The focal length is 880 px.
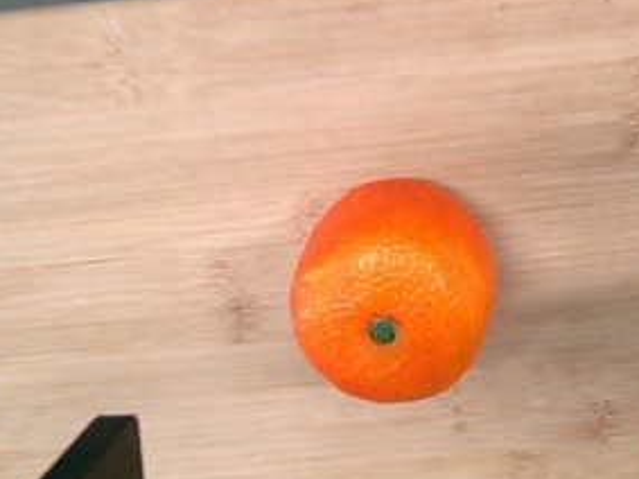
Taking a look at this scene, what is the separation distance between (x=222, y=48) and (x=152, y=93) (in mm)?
30

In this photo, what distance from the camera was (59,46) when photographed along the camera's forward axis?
31.5cm

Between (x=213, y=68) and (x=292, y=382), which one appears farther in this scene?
(x=292, y=382)

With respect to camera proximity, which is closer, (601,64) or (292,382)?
(601,64)

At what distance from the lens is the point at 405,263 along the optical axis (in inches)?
10.59

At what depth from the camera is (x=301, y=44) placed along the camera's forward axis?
302 mm

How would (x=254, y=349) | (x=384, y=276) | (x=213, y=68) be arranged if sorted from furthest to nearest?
(x=254, y=349)
(x=213, y=68)
(x=384, y=276)

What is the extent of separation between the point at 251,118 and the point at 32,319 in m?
0.12

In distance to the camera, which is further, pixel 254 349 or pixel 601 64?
pixel 254 349

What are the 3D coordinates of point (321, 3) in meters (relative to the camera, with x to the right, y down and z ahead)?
(0.001, -0.080, 0.296)

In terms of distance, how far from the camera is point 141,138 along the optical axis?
32.3 centimetres

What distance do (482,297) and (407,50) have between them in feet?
0.29

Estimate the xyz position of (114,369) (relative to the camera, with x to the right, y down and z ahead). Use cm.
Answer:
(-7.7, 4.9, 35.9)

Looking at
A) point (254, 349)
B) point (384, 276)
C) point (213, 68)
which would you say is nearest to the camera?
point (384, 276)

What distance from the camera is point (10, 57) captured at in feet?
1.05

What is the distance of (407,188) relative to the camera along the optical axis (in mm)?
295

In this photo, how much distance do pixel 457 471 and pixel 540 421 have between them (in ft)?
0.13

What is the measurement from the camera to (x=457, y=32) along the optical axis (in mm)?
292

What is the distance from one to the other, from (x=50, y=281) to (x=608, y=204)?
0.21 meters

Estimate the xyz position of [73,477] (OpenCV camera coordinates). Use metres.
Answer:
(-0.035, 0.034, 0.139)

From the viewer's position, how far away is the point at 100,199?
33.4 centimetres

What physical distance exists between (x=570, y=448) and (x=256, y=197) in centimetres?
15.6

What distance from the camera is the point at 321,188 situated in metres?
0.32
